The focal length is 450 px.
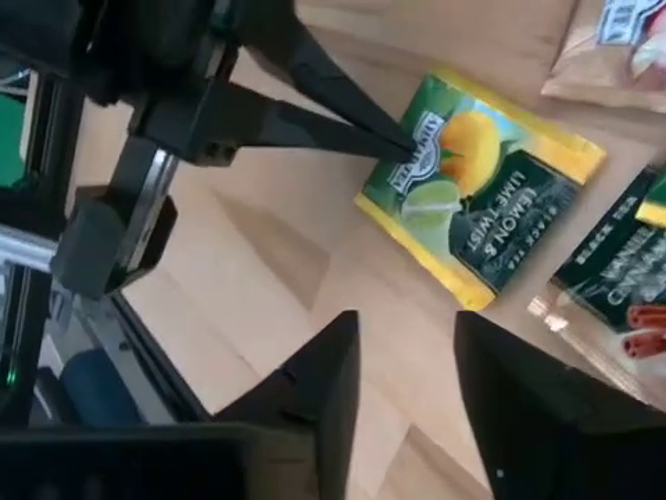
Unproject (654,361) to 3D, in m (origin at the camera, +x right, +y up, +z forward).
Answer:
(0.087, -0.030, 0.114)

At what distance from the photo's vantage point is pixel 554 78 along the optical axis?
0.14 meters

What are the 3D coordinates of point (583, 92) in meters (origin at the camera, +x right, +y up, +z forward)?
(0.077, 0.049, 0.132)

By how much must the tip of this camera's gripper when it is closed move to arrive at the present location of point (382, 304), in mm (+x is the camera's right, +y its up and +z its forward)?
(1, -4, 79)

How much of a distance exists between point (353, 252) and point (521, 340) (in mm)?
118

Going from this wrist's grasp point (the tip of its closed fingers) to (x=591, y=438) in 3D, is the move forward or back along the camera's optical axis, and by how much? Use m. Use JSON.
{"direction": "back", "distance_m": 0.056}

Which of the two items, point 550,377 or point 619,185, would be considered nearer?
point 550,377

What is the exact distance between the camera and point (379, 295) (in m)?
0.19

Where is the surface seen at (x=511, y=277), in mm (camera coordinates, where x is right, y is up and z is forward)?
(60, -9, 147)

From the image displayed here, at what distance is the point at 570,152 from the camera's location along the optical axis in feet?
0.44

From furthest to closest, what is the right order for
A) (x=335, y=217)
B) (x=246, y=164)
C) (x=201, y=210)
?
(x=201, y=210) > (x=246, y=164) > (x=335, y=217)

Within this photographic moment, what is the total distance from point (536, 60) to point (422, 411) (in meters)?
0.13

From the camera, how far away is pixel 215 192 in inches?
10.97

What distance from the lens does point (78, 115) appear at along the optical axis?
45.1 centimetres

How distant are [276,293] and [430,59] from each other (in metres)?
0.13

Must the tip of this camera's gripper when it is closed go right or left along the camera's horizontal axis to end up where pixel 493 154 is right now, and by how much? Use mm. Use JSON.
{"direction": "right", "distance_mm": 35}

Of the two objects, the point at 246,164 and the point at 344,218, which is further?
the point at 246,164

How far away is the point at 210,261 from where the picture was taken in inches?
11.08

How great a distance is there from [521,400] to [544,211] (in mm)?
88

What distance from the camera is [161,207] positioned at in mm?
185

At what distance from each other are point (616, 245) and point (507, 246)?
0.111 ft

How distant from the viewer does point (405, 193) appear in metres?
0.18

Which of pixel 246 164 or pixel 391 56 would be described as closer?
pixel 391 56

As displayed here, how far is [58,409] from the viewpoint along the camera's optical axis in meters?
1.20

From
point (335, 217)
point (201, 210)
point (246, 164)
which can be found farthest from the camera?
point (201, 210)

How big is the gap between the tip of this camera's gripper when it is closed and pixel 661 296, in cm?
6.9

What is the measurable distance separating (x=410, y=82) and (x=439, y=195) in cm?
4.9
